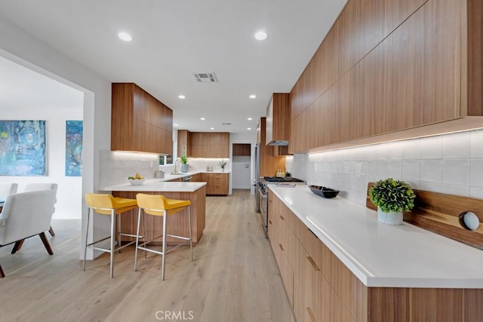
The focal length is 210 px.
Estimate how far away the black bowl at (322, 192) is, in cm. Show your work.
Edges: (308, 186), (338, 194)
True size ≈ 31.1 cm
Size in the image = √((338 − 308)² + (194 − 186)²) = 31 px
Depth = focal length × true size ÷ size in the image = 210 × 31.1 ÷ 31 = 210.7 cm
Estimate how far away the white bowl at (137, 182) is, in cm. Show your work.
Edges: (128, 180), (144, 180)
True size ≈ 26.7 cm
Size in the image = 144 − 128 = 16 px
Depth = focal length × true size ÷ size in the image = 210 × 26.7 ÷ 16 = 350.4 cm
